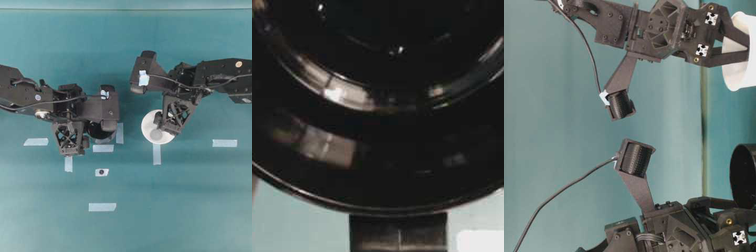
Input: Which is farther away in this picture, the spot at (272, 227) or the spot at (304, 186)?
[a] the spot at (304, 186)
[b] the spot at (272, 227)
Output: b
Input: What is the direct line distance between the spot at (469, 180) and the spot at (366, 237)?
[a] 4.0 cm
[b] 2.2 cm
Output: b
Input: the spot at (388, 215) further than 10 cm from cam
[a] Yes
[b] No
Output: a
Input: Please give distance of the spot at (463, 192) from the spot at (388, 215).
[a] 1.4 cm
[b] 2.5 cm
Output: a
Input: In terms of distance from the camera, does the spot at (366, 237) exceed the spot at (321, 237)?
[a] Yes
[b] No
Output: b
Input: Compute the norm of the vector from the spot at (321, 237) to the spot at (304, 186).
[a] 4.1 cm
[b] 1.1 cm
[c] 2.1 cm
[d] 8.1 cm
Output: d
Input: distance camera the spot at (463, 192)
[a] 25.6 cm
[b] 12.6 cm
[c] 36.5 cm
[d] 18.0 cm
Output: b
